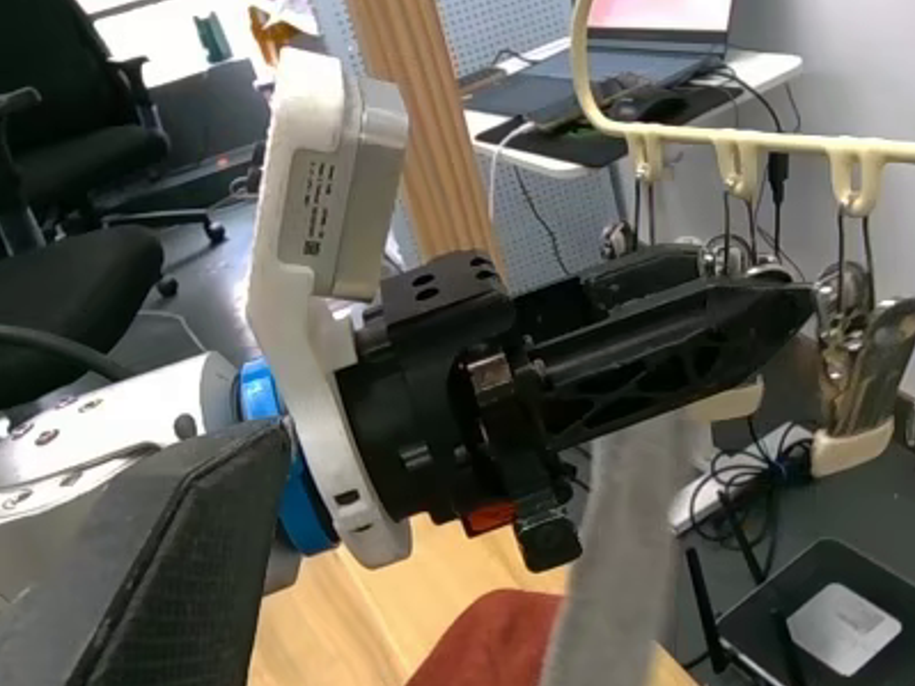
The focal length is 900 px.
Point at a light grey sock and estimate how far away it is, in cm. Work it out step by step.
Position in the image: (611, 616)
Edge pixels: (570, 589), (666, 612)
Size in the image = √((666 - 570)² + (612 - 589)²) = 99 px
True size ≈ 2.8 cm
Depth = focal length × true size / size in the image = 900 × 2.8 / 99 = 25.5 cm
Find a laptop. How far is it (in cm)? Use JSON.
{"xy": [661, 3], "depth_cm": 122.4}
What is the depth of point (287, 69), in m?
0.169
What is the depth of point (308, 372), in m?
0.188
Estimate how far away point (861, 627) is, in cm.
104.8
